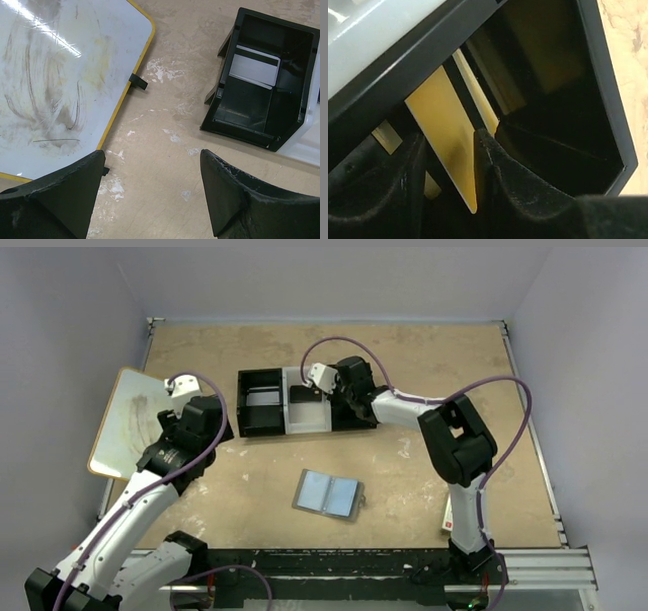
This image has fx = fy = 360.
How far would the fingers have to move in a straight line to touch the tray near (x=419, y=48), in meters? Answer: About 0.078 m
